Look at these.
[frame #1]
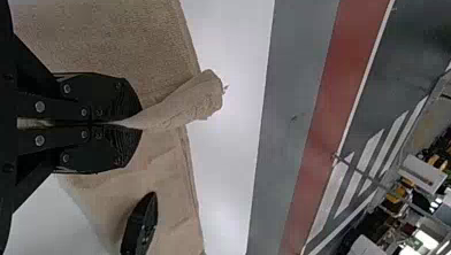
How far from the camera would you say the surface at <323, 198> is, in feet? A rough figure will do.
14 feet.
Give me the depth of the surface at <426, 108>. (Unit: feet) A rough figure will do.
19 feet.
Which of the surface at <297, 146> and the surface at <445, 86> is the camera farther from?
The surface at <445, 86>.
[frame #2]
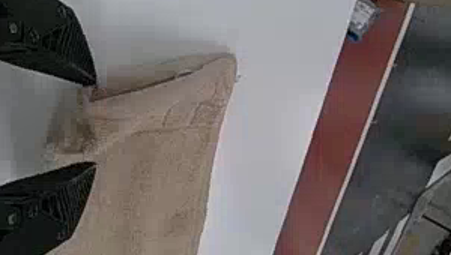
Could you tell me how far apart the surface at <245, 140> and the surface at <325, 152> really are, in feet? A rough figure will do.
7 feet.
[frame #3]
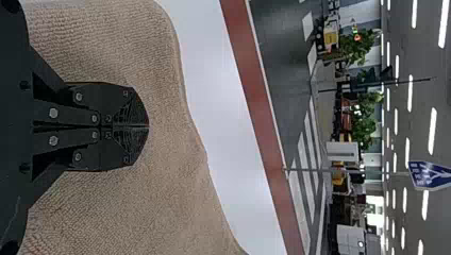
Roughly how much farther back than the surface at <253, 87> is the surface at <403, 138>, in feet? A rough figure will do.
19 feet.
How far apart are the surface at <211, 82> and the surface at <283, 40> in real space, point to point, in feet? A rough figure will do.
14 feet.
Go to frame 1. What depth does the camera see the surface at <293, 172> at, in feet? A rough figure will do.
9 feet.
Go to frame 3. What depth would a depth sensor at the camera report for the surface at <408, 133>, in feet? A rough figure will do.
25 feet.
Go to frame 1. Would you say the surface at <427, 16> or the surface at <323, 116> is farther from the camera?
The surface at <427, 16>.
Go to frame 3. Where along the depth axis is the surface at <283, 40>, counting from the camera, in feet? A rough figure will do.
13 feet.
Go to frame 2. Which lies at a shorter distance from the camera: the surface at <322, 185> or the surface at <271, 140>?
The surface at <271, 140>.
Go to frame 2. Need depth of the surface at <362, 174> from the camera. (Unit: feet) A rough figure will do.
11 feet.
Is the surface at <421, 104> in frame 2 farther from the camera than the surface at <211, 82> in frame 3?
Yep.
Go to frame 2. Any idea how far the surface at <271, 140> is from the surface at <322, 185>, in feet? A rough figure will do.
8 feet.
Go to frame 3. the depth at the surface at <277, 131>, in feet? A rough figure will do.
11 feet.
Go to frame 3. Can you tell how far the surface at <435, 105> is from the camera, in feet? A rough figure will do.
17 feet.
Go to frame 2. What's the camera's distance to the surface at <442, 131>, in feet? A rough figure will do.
17 feet.
